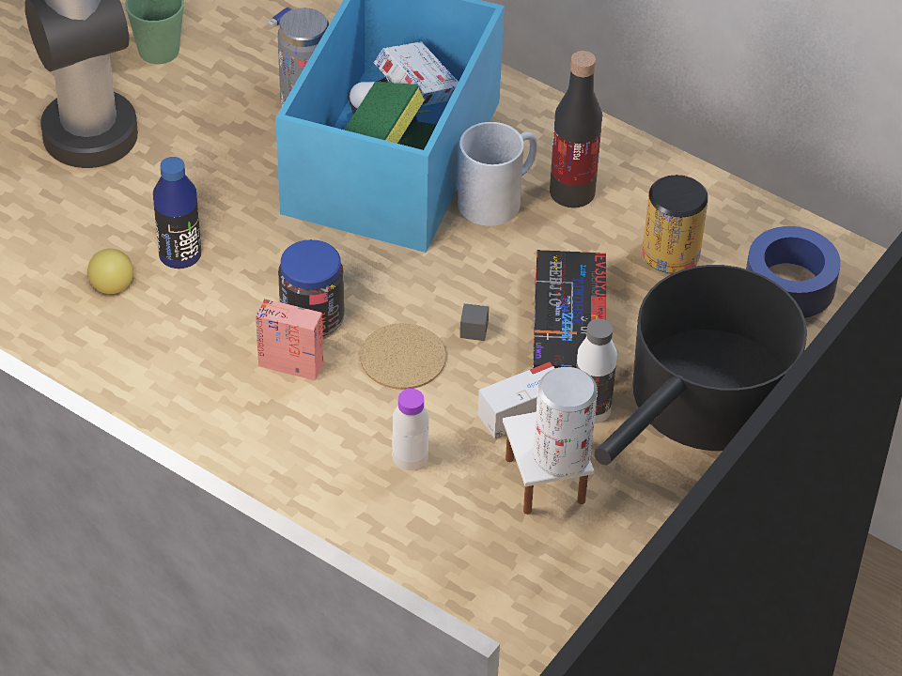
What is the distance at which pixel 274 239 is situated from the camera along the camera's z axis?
3.109 metres

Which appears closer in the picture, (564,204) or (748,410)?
(748,410)

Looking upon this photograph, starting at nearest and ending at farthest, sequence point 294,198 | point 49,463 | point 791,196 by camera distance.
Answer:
point 49,463 < point 294,198 < point 791,196

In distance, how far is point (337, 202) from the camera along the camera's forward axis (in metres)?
3.087

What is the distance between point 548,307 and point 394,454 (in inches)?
11.29

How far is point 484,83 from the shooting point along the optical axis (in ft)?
10.399

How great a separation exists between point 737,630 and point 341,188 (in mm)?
755

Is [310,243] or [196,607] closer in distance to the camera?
[196,607]

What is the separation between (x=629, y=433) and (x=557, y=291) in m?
0.329

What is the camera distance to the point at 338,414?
2.918 m

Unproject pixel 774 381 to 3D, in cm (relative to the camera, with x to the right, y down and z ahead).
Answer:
(37.5, 5.1, 281.9)

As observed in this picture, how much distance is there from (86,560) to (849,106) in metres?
1.345

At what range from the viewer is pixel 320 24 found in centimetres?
317.2

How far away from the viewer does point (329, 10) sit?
11.182 feet

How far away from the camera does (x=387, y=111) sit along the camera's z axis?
3081 millimetres

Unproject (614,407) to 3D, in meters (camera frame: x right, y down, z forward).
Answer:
(0.198, 0.084, 2.935)

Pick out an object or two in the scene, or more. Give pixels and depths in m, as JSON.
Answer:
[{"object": "box", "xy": [289, 339], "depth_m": 2.910}]

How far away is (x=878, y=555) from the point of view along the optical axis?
3967 mm
